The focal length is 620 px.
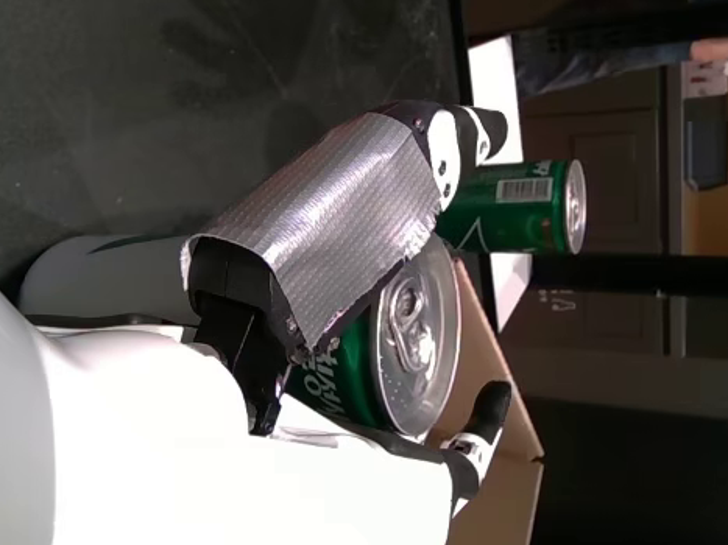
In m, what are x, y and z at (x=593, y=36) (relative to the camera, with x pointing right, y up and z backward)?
(0.240, 0.247, -0.624)

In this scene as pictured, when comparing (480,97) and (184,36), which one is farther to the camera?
(480,97)

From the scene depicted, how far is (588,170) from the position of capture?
1.854m

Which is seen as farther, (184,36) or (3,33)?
(184,36)

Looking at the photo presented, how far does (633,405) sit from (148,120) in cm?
214.1

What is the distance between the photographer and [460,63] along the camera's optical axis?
0.527m

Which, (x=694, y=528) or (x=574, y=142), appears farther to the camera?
(x=694, y=528)

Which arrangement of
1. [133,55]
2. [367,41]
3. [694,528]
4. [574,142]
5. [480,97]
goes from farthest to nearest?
[694,528] → [574,142] → [480,97] → [367,41] → [133,55]

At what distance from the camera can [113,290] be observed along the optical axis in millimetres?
164

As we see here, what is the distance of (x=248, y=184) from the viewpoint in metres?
0.288

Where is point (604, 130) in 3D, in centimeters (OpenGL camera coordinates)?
(71.2, 42.4, -178.1)

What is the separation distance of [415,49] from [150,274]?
0.351 meters

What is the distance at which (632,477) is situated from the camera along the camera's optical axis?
2275mm

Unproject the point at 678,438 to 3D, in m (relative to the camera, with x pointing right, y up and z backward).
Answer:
(1.112, -0.587, -2.137)

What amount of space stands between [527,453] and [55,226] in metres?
0.319

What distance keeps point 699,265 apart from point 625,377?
1529 mm

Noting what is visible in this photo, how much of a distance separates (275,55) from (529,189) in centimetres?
14.7

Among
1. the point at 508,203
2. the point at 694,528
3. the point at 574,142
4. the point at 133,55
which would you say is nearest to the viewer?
the point at 133,55

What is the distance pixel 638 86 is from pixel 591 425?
124.6 cm

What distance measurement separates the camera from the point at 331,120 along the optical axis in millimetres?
350

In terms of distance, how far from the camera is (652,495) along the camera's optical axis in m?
2.267

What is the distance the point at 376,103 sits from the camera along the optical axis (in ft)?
1.305

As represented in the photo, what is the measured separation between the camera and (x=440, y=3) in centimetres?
49.6
